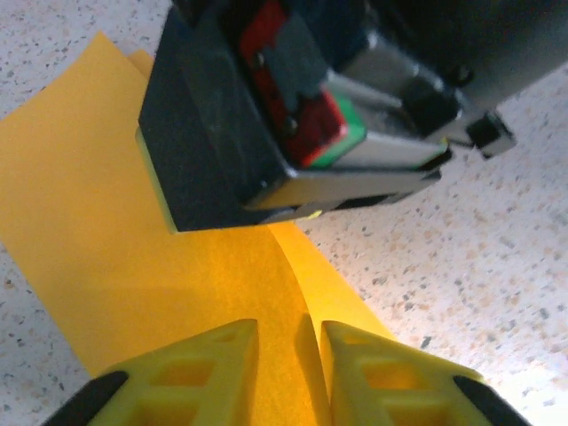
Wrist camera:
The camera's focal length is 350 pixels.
In camera coordinates, the point at (x=282, y=65) has a depth of 4.1 cm.
The image puts the point at (x=69, y=283) at a depth of 14.2 cm.
The range from the camera to the paper @ (x=134, y=249) is 14.5 cm.
From the camera's viewpoint, the closer of the point at (x=150, y=193) and the point at (x=289, y=380) is the point at (x=289, y=380).
Measured point to point, the point at (x=289, y=380) and the paper @ (x=134, y=249) are 8.2 cm apart.
From the viewpoint of this photo, the point at (x=498, y=194) is 14.9 cm away.
In camera coordinates, the point at (x=86, y=101) has a depth of 16.8 cm.
